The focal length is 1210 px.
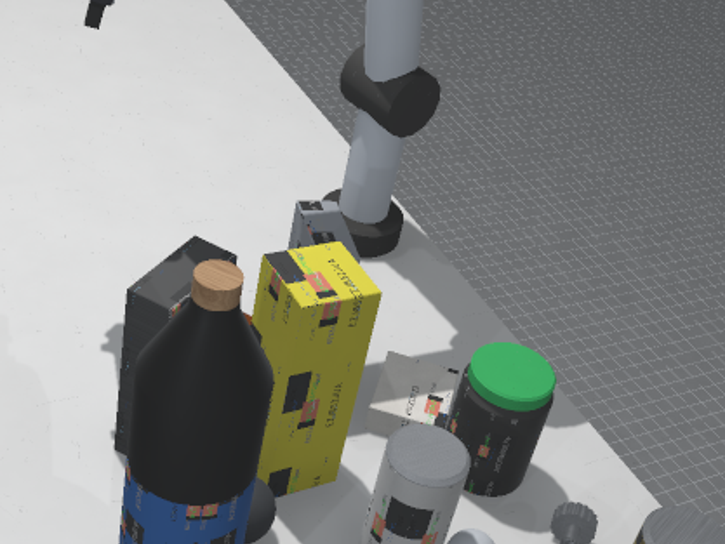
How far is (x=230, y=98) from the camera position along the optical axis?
152.6 cm

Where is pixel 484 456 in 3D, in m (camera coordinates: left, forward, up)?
(-0.103, 1.020, -0.156)

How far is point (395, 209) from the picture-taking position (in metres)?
1.330

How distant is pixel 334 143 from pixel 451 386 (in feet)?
1.524

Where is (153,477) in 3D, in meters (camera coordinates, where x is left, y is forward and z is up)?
(0.134, 0.778, -0.132)

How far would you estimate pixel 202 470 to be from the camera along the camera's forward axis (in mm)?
765

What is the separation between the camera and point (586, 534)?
3.323 ft

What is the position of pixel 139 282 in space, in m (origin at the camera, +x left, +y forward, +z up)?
(0.169, 0.926, -0.008)

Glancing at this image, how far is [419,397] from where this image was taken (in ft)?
3.615

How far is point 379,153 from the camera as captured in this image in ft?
4.090

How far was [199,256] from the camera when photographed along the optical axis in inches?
38.03

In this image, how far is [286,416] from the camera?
3.112ft

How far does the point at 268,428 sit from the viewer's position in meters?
0.971
